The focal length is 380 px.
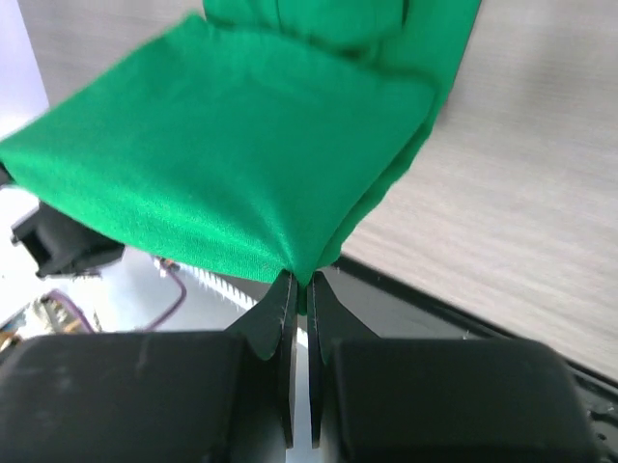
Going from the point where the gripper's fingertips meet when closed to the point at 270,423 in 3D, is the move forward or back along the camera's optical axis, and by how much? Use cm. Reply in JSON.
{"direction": "back", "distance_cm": 9.0}

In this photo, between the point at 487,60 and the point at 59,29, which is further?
the point at 59,29

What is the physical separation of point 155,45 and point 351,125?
15.7 centimetres

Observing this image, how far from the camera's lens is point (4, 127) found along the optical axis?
599 mm

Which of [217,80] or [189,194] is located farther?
[217,80]

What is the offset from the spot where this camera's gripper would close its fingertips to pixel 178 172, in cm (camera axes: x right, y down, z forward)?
(-6.2, -4.7, 3.5)

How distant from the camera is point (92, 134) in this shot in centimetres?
21.1

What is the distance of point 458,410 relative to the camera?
30mm

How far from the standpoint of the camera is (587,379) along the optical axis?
256 millimetres

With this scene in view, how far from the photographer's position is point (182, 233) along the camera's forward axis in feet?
0.572

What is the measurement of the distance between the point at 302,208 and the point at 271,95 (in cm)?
10.4

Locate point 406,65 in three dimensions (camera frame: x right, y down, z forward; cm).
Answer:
(6.1, -10.6, 23.9)

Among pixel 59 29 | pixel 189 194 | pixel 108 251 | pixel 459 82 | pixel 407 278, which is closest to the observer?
pixel 189 194

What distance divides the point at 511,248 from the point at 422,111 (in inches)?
4.32

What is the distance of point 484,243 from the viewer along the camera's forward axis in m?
0.261

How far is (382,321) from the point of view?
1.143ft

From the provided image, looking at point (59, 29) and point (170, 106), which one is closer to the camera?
point (170, 106)

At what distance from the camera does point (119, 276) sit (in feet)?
2.327

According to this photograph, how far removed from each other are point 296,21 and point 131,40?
0.752 feet

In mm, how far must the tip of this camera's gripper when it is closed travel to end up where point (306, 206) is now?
34

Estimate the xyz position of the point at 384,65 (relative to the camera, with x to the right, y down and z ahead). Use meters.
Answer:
(0.049, -0.109, 0.246)

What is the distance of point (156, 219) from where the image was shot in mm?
179

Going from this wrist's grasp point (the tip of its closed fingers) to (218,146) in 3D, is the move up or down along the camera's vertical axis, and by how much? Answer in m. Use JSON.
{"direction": "up", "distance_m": 0.063}

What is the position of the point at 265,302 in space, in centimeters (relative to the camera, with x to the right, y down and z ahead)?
(-1.3, 2.0, 10.4)

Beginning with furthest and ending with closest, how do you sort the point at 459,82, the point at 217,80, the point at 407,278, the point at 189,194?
the point at 407,278
the point at 217,80
the point at 459,82
the point at 189,194

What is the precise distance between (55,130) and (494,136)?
0.259m

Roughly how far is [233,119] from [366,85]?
0.088 m
